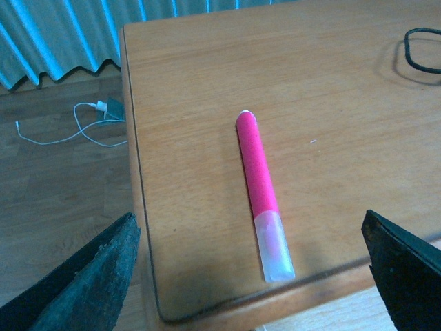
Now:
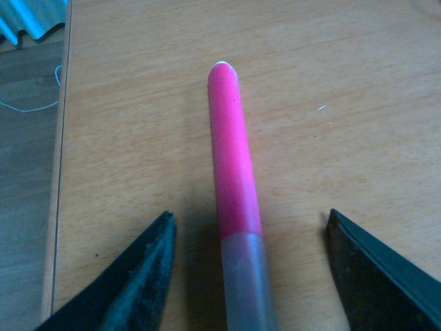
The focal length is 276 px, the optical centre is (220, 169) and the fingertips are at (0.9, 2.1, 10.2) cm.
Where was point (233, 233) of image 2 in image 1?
[262, 212]
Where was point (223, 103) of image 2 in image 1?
[249, 138]
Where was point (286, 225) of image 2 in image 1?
[293, 212]
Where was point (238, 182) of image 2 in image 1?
[264, 184]
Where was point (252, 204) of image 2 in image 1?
[272, 197]
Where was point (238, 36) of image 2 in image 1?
[253, 91]
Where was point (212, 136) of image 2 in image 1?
[242, 158]
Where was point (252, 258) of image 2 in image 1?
[275, 225]
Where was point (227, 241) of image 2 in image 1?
[259, 217]
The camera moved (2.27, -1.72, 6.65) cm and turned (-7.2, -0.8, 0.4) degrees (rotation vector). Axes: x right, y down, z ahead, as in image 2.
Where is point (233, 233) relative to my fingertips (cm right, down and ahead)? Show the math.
Same point in image 1: (262, 212)
Lens distortion: small
Without the rotation = (262, 212) rotated by (7.2, 0.8, -0.4) degrees = (266, 177)
Shift in y = 177 - 233 = -56 px
Pixels from centre = 177 - 169 = 8 px
Depth = (focal length * move down - pixels from centre * move ahead) / shift = (276 * (-1.72) - 8 * 6.65) / (-56) = (-474.72 - 53.2) / (-56) = -527.92 / (-56) = 9.4 cm
Right of the camera = (x - centre x) * depth / focal length = (233 - 220) * 9.4 / 276 = 0.4 cm
Down from the camera = (y - centre y) * depth / focal length = (233 - 169) * 9.4 / 276 = 2.2 cm
From the fingertips = (right, down, depth) - fingertips = (0.4, 2.2, 9.4) - (0.9, 2.1, 10.2) = (-0.5, 0.1, -0.8) cm
Between the fingers? yes
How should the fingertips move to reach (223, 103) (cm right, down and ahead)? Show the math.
Same point in image 1: (249, 138)
Lens distortion: small
Without the rotation = (249, 138) rotated by (7.2, 0.8, -0.4) degrees = (253, 102)
Shift in x = 253 - 223 = 30 px
Pixels from centre = 253 - 220 = 33 px
Depth = (focal length * move right - pixels from centre * move ahead) / shift = (276 * 2.27 - 33 * 6.65) / 30 = (626.52 - 219.45) / 30 = 407.07 / 30 = 13.6 cm
Right of the camera = (x - centre x) * depth / focal length = (223 - 220) * 13.6 / 276 = 0.1 cm
Down from the camera = (y - centre y) * depth / focal length = (103 - 169) * 13.6 / 276 = -3.3 cm
From the fingertips = (right, down, depth) - fingertips = (0.1, -3.3, 13.6) - (0.9, 2.1, 10.2) = (-0.8, -5.4, 3.4) cm
Between the fingers? no
